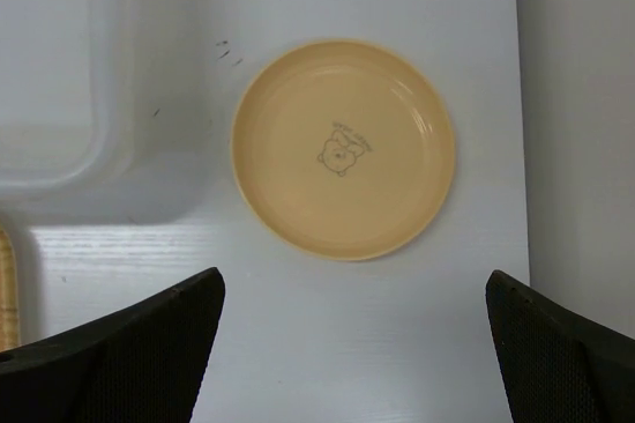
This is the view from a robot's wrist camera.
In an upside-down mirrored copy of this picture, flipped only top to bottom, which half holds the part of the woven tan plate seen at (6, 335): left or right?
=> left
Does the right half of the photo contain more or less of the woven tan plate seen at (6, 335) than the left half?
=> less
